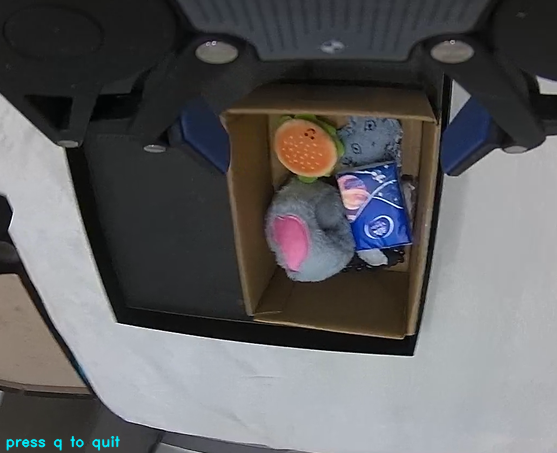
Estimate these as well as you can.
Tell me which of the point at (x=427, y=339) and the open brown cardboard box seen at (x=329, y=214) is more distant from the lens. Comparing the open brown cardboard box seen at (x=329, y=214) and the point at (x=427, y=339), the more distant object is the point at (x=427, y=339).
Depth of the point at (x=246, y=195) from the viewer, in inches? Looking through the camera, the point at (x=246, y=195) is about 12.2 in away.
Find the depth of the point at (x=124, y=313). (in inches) The distance from the camera to the point at (x=124, y=313) is 19.5 in.
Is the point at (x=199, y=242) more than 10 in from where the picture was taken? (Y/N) Y.
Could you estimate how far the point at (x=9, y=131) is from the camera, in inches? The point at (x=9, y=131) is at a depth of 16.5 in.
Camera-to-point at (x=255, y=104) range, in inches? From where the picture was taken, the point at (x=255, y=104) is about 10.1 in away.
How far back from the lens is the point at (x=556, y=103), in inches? In camera coordinates, the point at (x=556, y=103) has a depth of 3.0 in.
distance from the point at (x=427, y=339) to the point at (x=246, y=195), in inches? The direct distance between the point at (x=427, y=339) and the point at (x=246, y=195) works out to 10.8 in.
